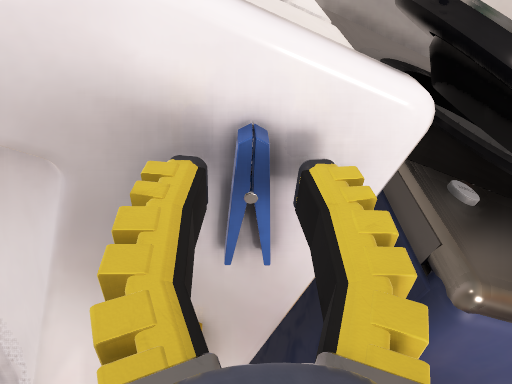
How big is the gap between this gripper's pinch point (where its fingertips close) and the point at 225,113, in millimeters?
39

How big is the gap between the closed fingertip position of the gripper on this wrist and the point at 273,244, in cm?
6.0

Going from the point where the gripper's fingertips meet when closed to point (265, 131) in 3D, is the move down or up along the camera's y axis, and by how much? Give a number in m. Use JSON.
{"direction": "up", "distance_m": 0.028}

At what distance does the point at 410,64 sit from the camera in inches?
28.79

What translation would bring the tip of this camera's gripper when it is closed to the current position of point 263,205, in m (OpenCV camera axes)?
(0.004, -0.001, 0.027)

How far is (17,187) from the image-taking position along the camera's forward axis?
0.203 m

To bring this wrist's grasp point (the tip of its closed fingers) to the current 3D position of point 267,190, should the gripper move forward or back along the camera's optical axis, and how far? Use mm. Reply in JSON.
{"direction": "forward", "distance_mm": 22}

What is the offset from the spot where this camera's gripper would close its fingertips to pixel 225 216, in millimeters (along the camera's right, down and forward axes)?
(-13, 5, 44)

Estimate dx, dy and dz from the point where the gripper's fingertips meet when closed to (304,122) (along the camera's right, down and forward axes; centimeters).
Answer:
(1.9, -3.2, 1.8)

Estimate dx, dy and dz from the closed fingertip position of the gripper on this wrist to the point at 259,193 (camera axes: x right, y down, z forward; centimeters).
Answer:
(0.2, -0.5, 2.3)

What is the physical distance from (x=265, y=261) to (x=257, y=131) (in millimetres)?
63

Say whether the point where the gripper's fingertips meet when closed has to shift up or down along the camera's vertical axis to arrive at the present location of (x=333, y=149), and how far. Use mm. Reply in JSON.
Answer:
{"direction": "up", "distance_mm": 23}

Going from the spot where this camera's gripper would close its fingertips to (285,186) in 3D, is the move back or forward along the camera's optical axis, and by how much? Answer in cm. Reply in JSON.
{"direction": "forward", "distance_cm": 3.5}

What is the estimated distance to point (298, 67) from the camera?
12.7cm

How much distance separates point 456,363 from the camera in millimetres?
232

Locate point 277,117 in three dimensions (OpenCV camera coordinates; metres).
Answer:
(0.008, -0.027, 0.138)

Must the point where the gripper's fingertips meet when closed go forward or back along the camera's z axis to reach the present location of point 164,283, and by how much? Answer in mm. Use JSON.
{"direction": "back", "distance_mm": 37}

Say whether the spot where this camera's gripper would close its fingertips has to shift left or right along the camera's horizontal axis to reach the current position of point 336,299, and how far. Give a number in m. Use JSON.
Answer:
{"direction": "right", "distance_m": 0.019}
